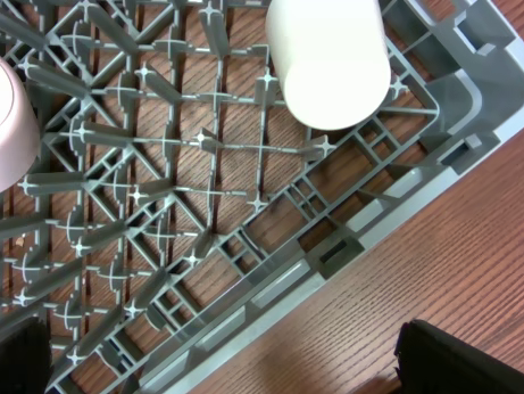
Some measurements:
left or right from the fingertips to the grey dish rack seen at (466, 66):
Right.
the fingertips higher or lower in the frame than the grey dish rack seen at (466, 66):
Lower.
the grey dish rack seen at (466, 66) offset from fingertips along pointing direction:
18 cm.
